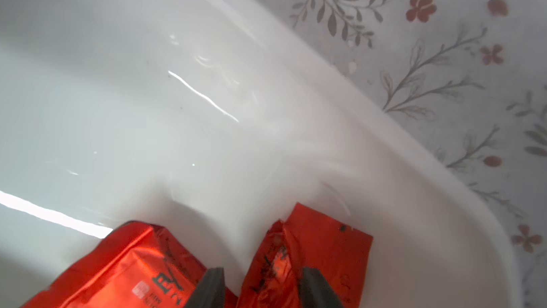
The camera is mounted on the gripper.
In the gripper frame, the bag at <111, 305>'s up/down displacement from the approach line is 0.006 m down.
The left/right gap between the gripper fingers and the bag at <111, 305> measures 0.063 m to the left.
